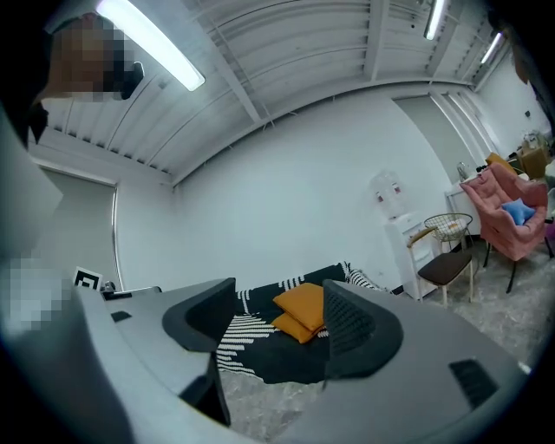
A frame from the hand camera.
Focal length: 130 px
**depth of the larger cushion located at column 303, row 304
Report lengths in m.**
The depth is 0.815 m.

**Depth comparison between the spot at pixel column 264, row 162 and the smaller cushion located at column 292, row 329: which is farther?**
The spot at pixel column 264, row 162 is further away.

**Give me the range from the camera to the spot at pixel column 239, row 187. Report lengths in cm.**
I'd estimate 171.9 cm.

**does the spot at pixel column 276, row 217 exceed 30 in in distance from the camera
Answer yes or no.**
yes

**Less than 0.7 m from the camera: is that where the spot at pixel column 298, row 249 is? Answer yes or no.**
no

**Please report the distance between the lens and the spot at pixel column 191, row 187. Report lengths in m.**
Close to 2.008 m.

